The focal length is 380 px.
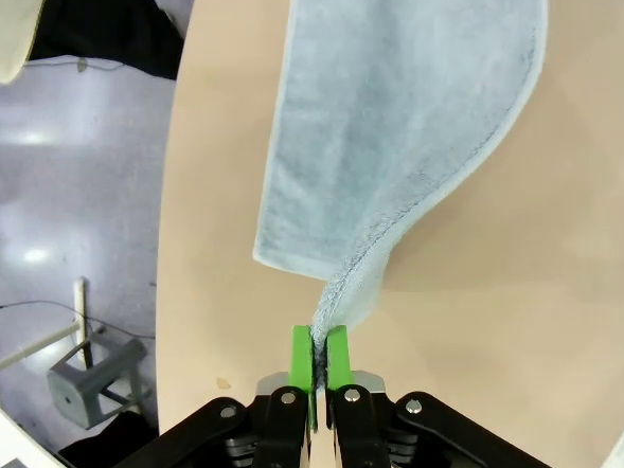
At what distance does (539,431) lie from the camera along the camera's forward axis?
1.083 ft

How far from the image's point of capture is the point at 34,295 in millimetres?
1837

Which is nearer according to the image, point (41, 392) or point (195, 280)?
point (195, 280)

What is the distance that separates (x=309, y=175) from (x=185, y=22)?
1.336 metres

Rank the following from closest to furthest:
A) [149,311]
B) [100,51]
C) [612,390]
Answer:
1. [612,390]
2. [100,51]
3. [149,311]

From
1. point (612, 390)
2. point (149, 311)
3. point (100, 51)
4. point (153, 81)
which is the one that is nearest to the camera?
point (612, 390)

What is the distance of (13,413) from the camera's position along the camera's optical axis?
235.9 centimetres

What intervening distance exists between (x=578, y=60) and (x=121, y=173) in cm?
161.2

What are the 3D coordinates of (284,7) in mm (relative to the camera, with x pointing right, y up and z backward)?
(-28, 224, -335)

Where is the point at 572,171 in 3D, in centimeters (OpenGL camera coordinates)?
(23.2, 5.9, -28.5)

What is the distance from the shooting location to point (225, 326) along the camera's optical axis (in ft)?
1.360

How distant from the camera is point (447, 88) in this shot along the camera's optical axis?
293 mm

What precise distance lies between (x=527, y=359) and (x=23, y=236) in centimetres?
237.7

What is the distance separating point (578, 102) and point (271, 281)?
34.7cm

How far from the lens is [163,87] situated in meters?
1.359

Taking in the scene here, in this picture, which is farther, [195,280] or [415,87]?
[195,280]

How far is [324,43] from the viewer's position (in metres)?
0.328

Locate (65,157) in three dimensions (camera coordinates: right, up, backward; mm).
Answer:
(-1196, 382, -1573)

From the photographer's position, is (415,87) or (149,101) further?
(149,101)

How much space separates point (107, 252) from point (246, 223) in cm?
148.1

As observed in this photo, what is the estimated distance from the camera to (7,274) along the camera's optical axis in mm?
1907

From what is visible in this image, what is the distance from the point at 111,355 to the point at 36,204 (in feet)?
3.082

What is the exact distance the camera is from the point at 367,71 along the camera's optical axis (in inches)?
12.66
